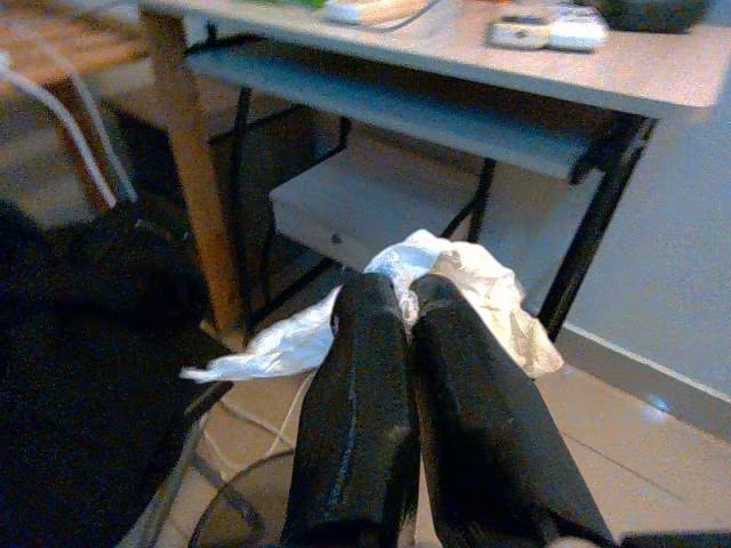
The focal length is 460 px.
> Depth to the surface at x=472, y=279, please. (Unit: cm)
Roughly 11 centimetres from the viewpoint.
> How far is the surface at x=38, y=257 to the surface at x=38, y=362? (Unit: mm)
~94 millimetres
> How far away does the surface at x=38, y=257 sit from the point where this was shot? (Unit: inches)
Approximately 15 inches.
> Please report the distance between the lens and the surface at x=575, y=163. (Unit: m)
Looks like 0.38 metres.
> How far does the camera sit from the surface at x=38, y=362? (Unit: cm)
I'd say 33 centimetres.
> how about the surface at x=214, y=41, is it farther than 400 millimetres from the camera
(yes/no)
yes
